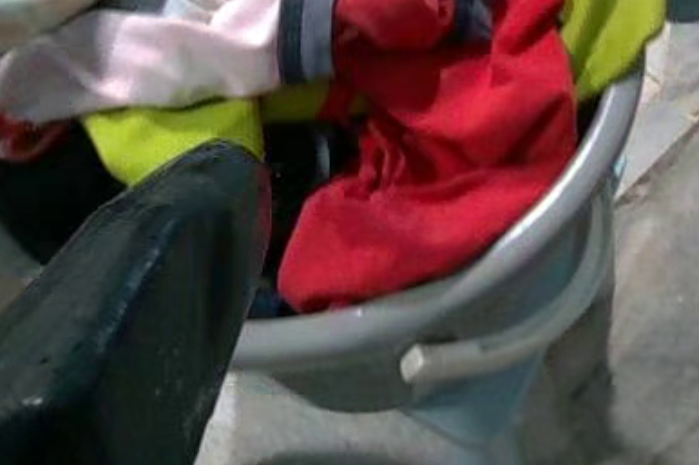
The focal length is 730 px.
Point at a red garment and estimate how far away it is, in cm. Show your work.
Location: (468, 138)
Edge pixels: (356, 91), (574, 137)
Size in the image = √((574 - 356)² + (137 - 91)²) = 223 px
Real size ≈ 9.1 cm
Depth = focal length × real size / size in the image = 730 × 9.1 / 223 = 29.8 cm
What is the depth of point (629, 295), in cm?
89.6
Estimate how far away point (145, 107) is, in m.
0.281
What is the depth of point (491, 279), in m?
0.274
